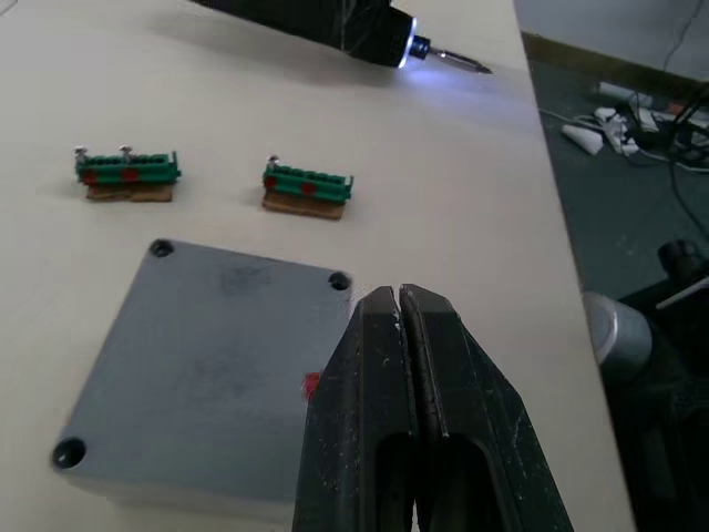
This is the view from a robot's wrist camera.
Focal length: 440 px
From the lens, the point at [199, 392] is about 4.9 inches away.
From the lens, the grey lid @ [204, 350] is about 5.1 inches away.
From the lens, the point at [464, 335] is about 2.9 inches away.
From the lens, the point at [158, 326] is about 5.2 inches away.
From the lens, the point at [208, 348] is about 5.2 inches away.
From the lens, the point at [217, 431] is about 4.7 inches away.
